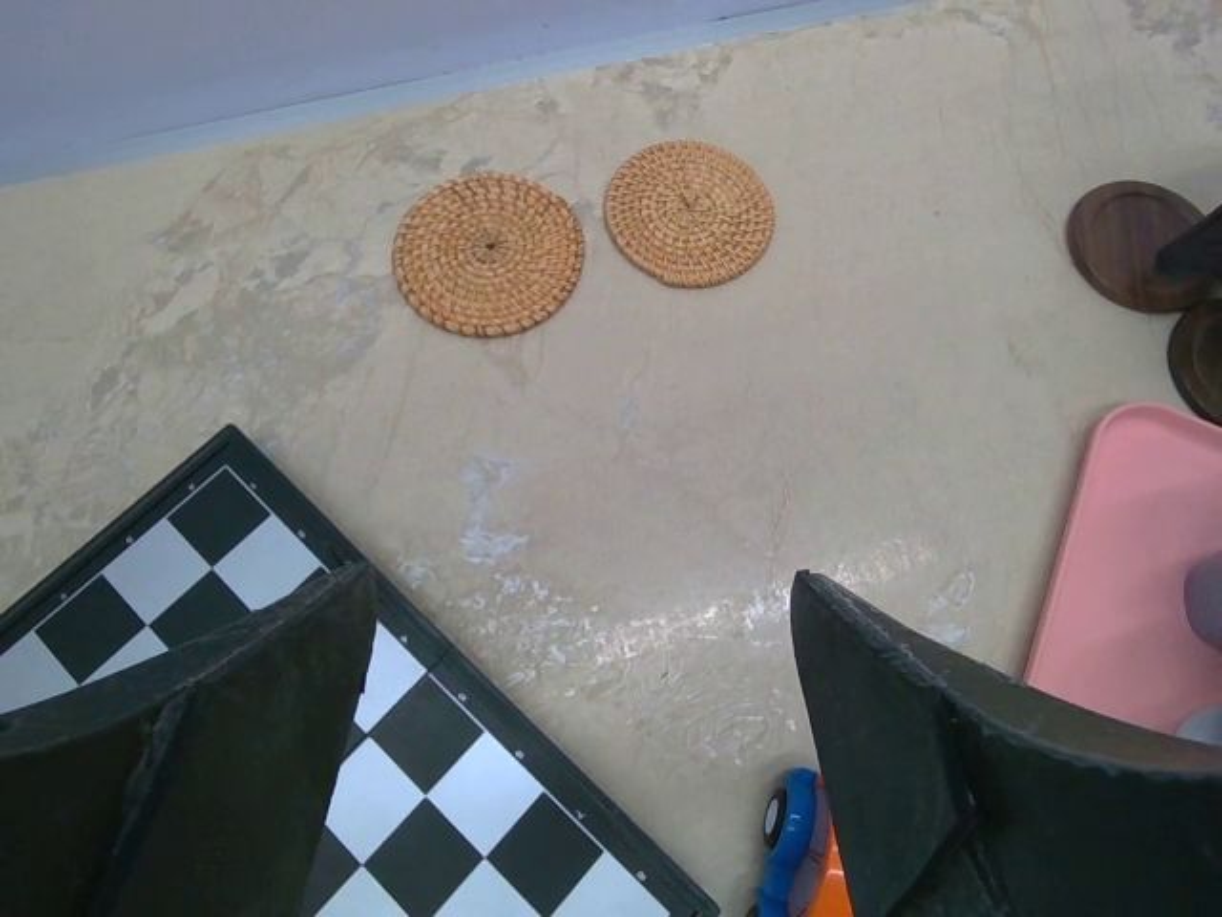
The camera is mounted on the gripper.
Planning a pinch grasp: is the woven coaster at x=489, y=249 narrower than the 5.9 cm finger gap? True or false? False.
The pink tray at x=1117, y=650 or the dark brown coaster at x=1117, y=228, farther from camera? The dark brown coaster.
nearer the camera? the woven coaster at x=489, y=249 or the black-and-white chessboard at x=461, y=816 The black-and-white chessboard.
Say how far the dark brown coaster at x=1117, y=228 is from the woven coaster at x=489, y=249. 373 mm.
